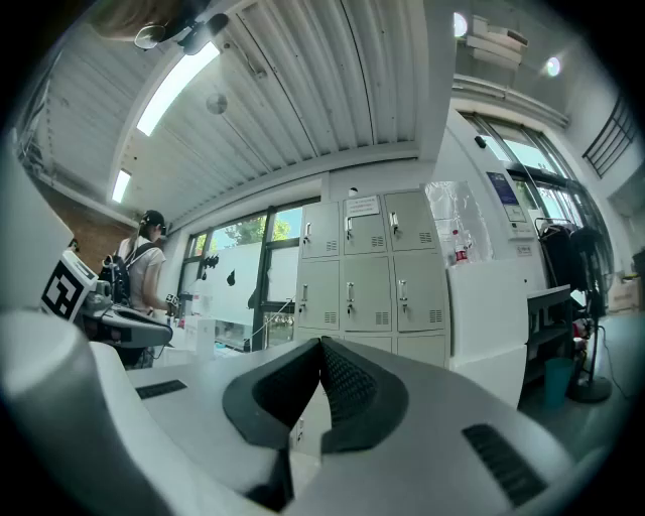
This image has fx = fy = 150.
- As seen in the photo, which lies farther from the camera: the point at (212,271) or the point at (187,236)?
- The point at (187,236) is further away.
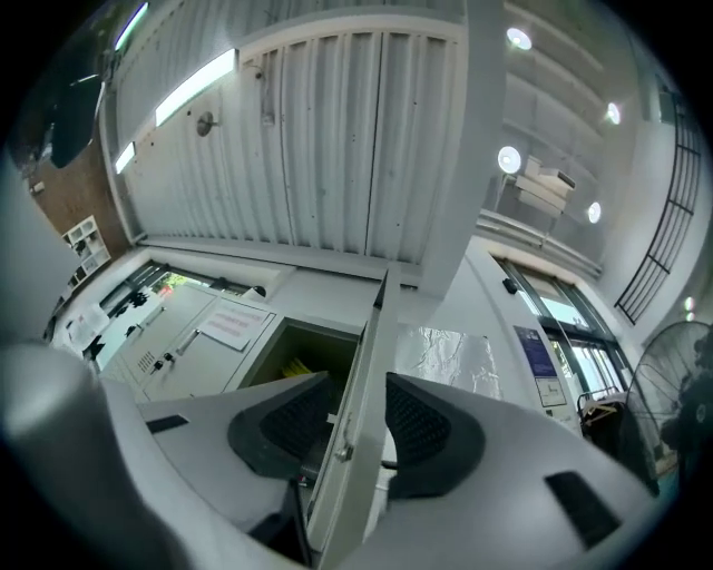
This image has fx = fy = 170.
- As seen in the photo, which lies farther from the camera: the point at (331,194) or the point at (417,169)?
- The point at (331,194) is further away.
